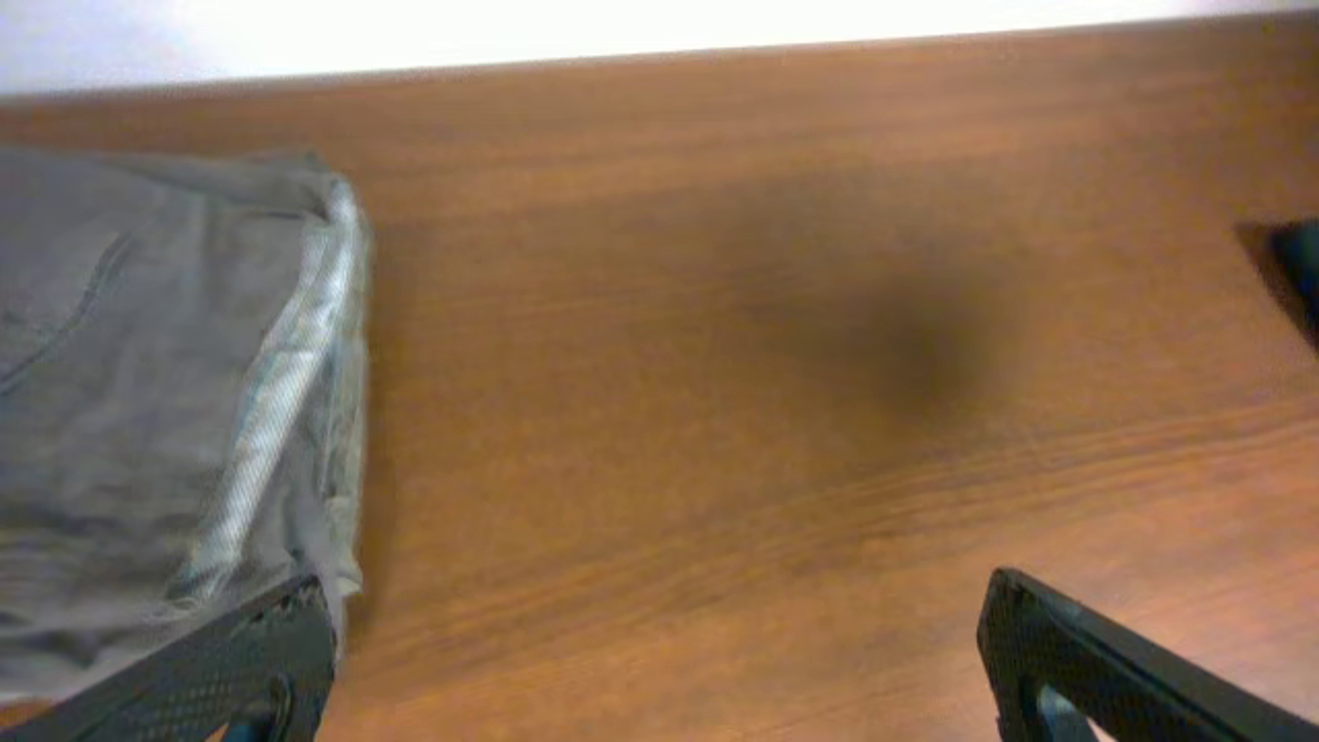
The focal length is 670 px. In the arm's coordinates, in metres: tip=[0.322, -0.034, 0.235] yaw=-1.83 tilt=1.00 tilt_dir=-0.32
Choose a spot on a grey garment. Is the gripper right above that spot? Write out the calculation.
Grey garment: at (186, 268)
Spot straight below the gripper: (603, 721)
Gap right in the image ≈ -0.212 m
Gap up in the image ≈ 0.185 m
Image right, in the arm's axes = (cos(yaw), sin(yaw)) = (cos(-1.83), sin(-1.83)) = (-0.256, -0.967)
Image up, in the arm's axes = (-sin(yaw), cos(yaw)) = (0.967, -0.256)
Move = gap right × image right + gap up × image up = -0.212 × (-0.256, -0.967) + 0.185 × (0.967, -0.256) = (0.233, 0.158) m
Goal = tip + move = (0.322, -0.034) + (0.233, 0.158) = (0.555, 0.124) m
Length of the move = √(0.233² + 0.158²) = 0.282 m
Lined up (within 0.02 m)? 0.282 ≥ 0.02, so no
